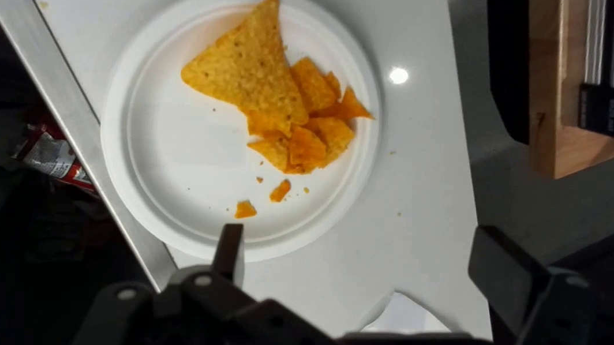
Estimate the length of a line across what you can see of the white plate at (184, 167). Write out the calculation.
Actual size ~ 14.9 cm
Opposite edges: (101, 120), (378, 128)
Size in pixels = sqrt((378 - 101)**2 + (128 - 120)**2) = 277 px
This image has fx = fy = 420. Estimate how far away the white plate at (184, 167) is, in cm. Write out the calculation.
Depth = focal length * actual size / size in pixels = 420 * 14.9 / 277 = 22.6 cm
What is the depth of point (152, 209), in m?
0.231
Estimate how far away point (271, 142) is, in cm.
23.9
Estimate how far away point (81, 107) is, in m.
0.212
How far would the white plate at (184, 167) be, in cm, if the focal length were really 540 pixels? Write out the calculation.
Depth = focal length * actual size / size in pixels = 540 * 14.9 / 277 = 29.0 cm
